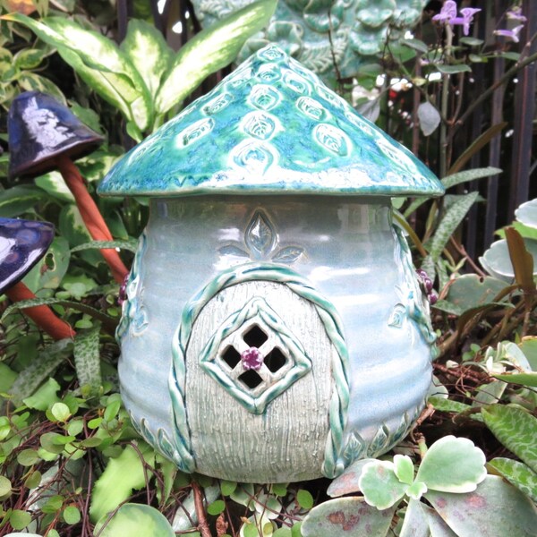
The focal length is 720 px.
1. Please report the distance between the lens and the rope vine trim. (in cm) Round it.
35 cm
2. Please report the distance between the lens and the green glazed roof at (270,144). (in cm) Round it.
33 cm
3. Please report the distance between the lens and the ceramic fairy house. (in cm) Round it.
35 cm
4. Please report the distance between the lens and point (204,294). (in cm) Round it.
35 cm
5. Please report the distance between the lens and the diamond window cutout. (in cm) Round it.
34 cm
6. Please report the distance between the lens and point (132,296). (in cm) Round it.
40 cm
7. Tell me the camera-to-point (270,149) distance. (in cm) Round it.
33 cm
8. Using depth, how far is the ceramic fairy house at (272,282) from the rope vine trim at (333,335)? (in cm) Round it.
4 cm
